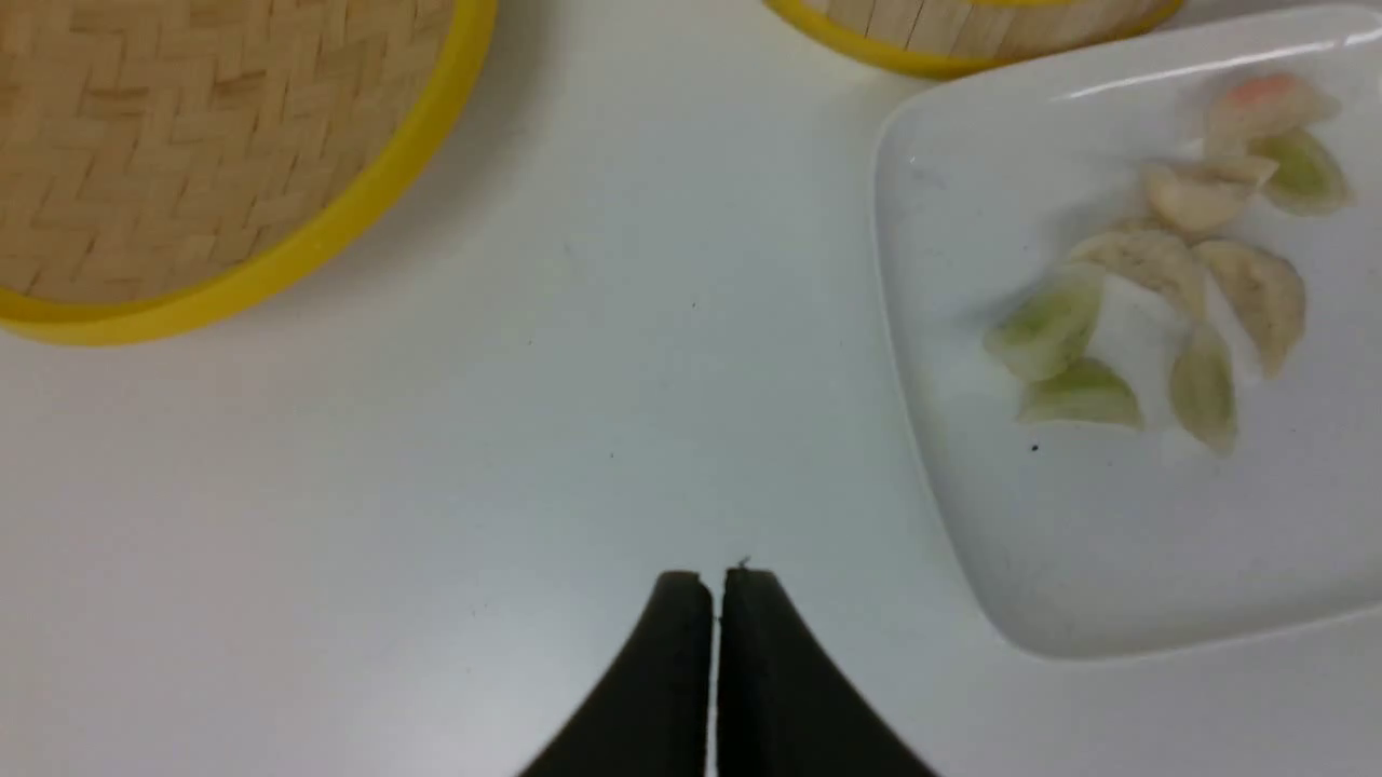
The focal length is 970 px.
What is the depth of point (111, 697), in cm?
38.3
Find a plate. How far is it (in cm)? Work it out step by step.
Position in the image: (1145, 546)
Edge pixels: (1115, 44), (1205, 640)
Apparent span = √((1205 − 1115)² + (640 − 44)²) = 603 px
Physical span ≈ 23.3 cm
Distance from the camera = focal length × physical span / apparent span = 970 × 23.3 / 603 = 37.5 cm
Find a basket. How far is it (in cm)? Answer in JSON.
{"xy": [222, 125], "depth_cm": 39.2}
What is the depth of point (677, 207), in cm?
41.2
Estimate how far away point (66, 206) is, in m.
0.375
